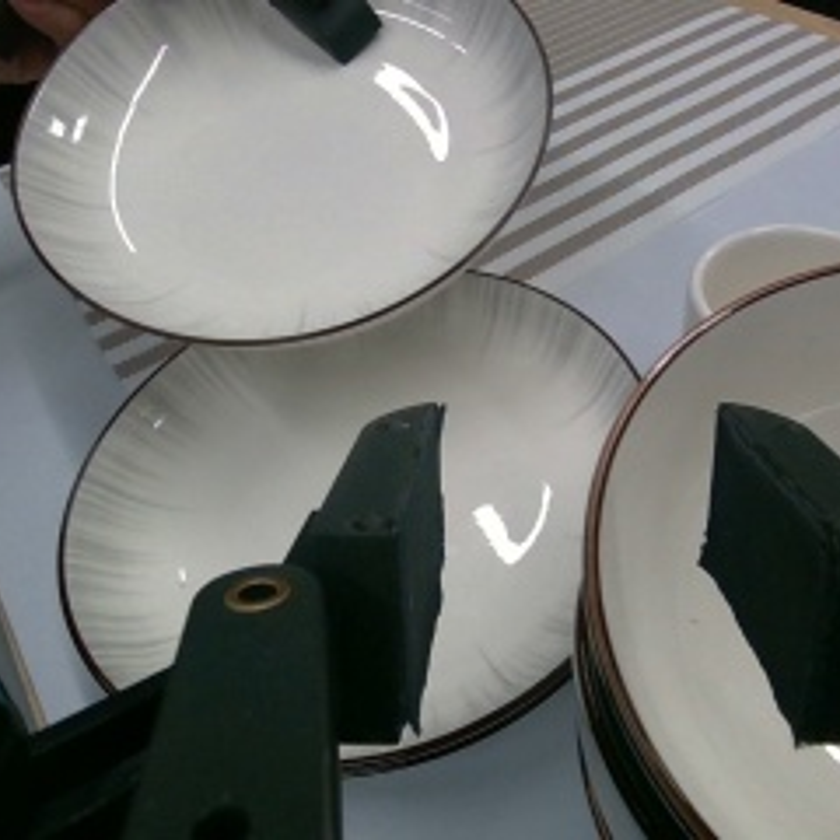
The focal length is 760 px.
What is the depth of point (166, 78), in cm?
27.9
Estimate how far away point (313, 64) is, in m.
0.287
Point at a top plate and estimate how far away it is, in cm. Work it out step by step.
Pixel: (264, 187)
Endpoints: (15, 171), (533, 171)
Apparent size = 533 - 15 = 518 px
True size ≈ 16.9 cm
Distance from the camera = focal length · true size / apparent size = 760 · 16.9 / 518 = 24.8 cm
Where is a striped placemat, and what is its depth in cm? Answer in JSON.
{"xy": [701, 85], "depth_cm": 44.3}
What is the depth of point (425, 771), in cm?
20.7
